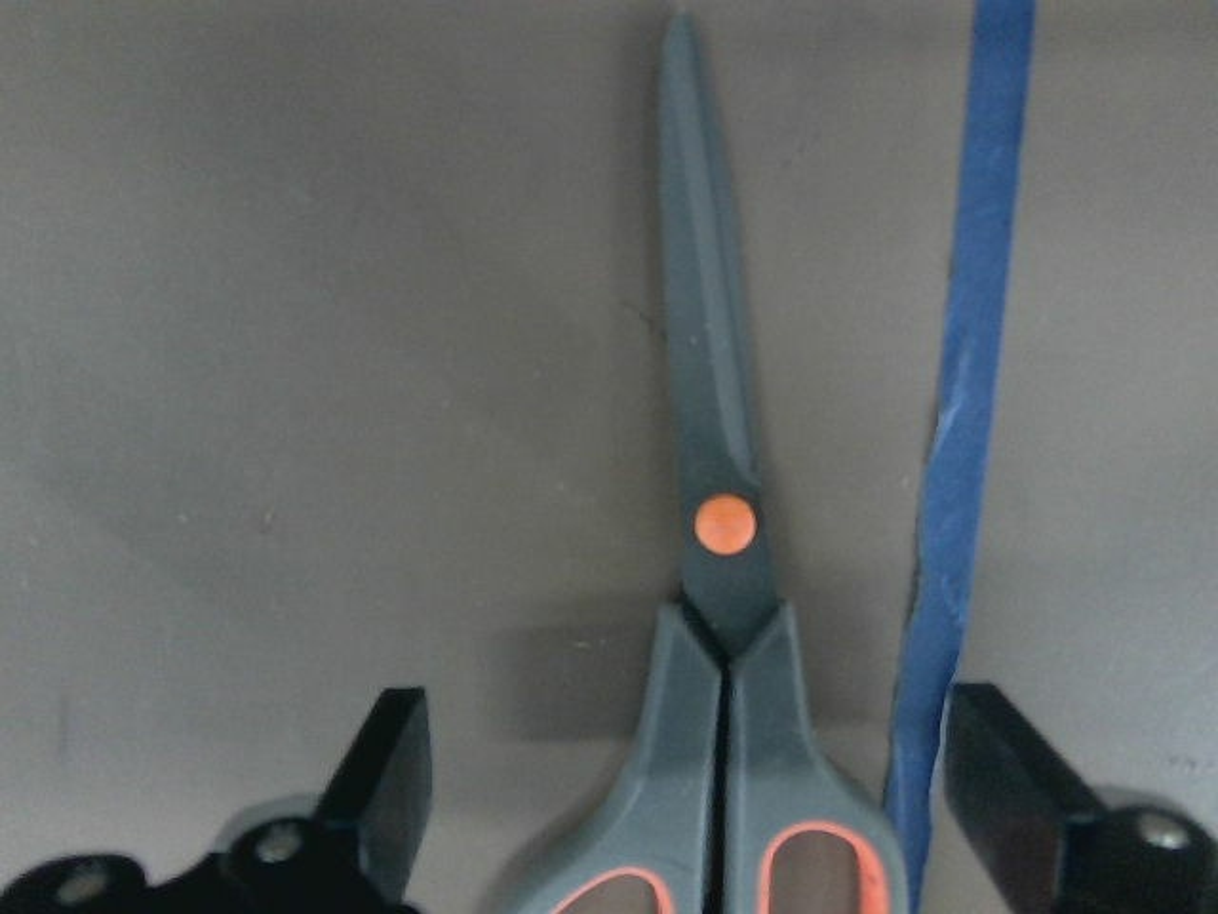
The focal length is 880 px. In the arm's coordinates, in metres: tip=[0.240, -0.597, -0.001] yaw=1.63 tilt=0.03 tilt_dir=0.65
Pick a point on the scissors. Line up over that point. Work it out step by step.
Scissors: at (726, 779)
Going straight down, the gripper lands at: (682, 775)
Gap right in the picture ≈ 0.006 m
Gap up in the picture ≈ 0.005 m
Picture right, in the arm's axes = (cos(yaw), sin(yaw)) = (cos(1.63), sin(1.63)) = (-0.059, 0.998)
Picture up, in the arm's axes = (-sin(yaw), cos(yaw)) = (-0.998, -0.059)
Move = gap right × picture right + gap up × picture up = 0.006 × (-0.059, 0.998) + 0.005 × (-0.998, -0.059) = (-0.005, 0.006) m
Target = tip + move = (0.240, -0.597) + (-0.005, 0.006) = (0.235, -0.591) m
Length of the move = √((-0.005)² + 0.006²) = 0.008 m
Lined up already (within 0.02 m)? 0.008 < 0.02, so yes
